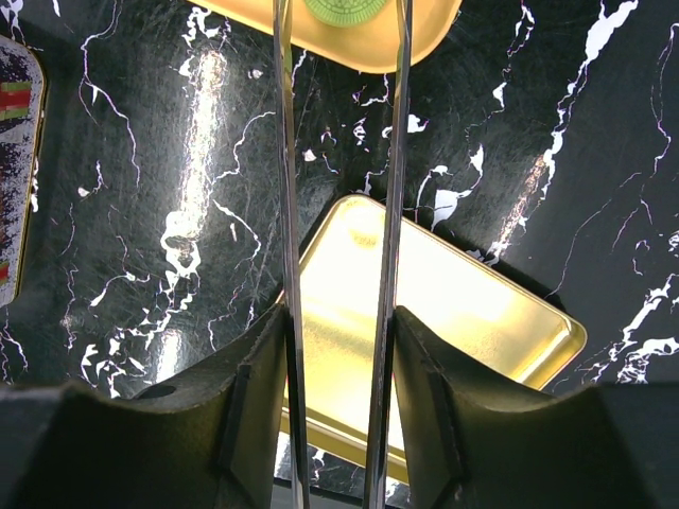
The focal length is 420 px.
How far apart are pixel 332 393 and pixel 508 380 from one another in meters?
0.228

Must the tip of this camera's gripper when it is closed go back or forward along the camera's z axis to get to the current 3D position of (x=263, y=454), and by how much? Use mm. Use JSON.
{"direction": "back", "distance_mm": 54}

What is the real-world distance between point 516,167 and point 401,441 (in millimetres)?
212

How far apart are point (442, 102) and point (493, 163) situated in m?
0.043

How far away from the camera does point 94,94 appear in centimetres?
21.9

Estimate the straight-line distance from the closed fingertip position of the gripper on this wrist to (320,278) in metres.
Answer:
0.107

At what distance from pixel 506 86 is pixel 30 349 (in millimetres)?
352

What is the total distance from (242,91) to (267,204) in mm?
61

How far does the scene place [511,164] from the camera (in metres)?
0.223

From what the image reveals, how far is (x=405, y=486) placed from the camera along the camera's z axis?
0.332m

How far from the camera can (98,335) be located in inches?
11.22

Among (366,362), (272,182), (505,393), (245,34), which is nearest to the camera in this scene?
(505,393)

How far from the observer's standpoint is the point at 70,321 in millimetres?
281

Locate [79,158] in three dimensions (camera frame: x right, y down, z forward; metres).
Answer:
(-0.150, -0.057, 0.234)

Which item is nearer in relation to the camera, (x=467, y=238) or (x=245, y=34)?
(x=245, y=34)

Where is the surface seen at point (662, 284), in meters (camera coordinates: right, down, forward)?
(0.192, 0.015, 0.247)

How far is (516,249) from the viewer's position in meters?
0.243

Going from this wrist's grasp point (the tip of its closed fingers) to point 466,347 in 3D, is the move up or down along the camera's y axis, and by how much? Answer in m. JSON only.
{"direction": "down", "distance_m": 0.039}

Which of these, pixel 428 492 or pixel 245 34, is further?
pixel 245 34

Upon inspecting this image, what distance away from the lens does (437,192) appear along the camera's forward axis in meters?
0.231

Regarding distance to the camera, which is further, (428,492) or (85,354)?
(85,354)

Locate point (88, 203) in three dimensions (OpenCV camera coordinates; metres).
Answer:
(-0.152, -0.033, 0.245)

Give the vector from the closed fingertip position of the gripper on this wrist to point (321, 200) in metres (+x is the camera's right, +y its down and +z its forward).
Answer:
(-0.011, -0.052, 0.087)

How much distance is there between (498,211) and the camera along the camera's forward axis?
23.4 cm

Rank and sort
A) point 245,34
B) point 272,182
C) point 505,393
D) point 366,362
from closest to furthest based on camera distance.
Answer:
point 505,393 → point 245,34 → point 272,182 → point 366,362

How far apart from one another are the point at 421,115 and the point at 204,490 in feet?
0.649

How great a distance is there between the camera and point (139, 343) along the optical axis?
0.938ft
